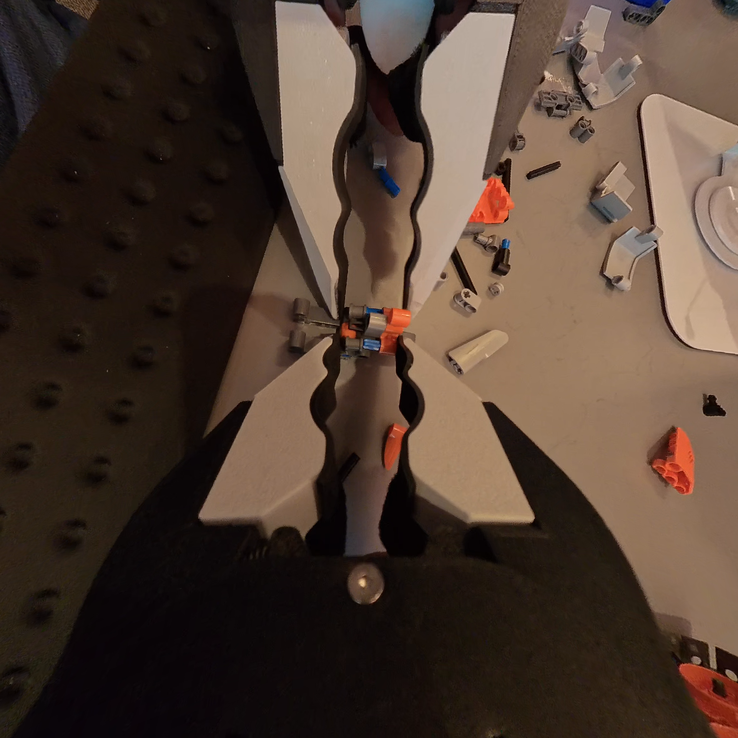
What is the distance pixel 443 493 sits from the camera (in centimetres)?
6.8

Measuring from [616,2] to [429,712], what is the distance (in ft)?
1.624

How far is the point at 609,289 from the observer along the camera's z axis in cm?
22.3

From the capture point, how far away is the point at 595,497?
19.2cm

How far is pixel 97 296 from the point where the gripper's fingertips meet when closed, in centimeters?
11.1

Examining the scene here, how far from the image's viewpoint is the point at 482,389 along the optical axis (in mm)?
183

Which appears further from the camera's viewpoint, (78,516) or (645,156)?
(645,156)

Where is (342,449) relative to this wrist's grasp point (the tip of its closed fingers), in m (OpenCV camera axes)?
(-0.014, 0.055, 0.004)

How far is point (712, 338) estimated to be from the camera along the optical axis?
0.239 metres

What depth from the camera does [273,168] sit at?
0.499 feet

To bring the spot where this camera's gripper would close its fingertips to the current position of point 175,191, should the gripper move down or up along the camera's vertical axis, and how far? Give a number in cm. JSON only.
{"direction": "up", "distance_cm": 6.2}

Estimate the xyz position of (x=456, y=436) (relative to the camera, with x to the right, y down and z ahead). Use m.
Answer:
(0.023, 0.018, 0.081)

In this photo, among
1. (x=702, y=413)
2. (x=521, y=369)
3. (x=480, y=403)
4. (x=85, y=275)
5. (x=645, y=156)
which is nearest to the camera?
(x=480, y=403)

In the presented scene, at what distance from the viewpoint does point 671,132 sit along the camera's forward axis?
266mm

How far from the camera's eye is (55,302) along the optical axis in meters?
0.116

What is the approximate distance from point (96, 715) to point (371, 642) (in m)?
0.034

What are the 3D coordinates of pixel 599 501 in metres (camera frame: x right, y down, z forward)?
(0.143, 0.082, 0.192)

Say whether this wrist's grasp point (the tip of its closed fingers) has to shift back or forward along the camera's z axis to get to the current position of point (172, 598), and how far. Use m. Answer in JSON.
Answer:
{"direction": "back", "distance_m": 0.102}

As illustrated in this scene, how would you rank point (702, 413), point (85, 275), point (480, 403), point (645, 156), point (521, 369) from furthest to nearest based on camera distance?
point (645, 156) → point (702, 413) → point (521, 369) → point (85, 275) → point (480, 403)

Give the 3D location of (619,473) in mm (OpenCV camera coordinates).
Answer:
(162, 68, 200)

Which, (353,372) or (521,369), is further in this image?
(521,369)

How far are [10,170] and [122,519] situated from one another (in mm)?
140

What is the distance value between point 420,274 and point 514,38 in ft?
0.238

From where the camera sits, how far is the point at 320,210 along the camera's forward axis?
11.9 cm

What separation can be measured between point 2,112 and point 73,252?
0.305 feet

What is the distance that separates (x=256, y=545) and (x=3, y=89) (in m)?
0.238

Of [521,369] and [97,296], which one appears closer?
[97,296]
